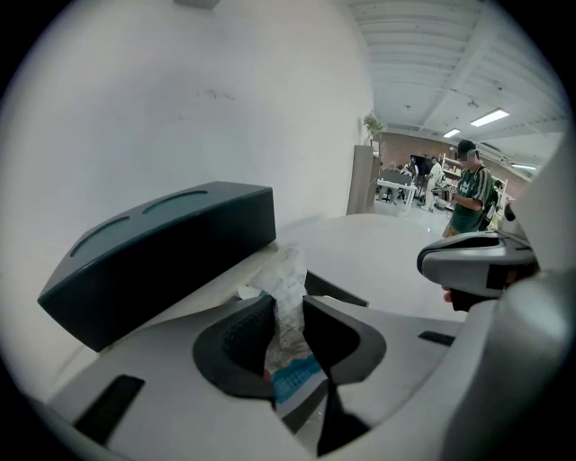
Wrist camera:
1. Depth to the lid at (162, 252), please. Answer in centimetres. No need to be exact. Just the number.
8
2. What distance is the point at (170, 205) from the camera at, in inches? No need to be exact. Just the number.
5
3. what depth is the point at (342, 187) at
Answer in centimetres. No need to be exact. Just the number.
79
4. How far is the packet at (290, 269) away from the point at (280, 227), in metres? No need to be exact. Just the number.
0.31
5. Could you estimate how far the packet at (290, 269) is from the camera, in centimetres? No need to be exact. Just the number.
11
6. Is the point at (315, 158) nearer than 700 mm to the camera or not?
Yes.
